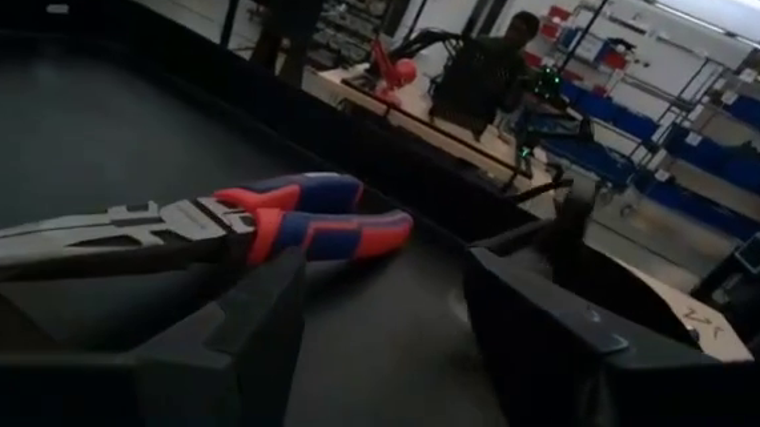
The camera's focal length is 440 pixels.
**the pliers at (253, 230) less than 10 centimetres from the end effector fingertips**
Yes

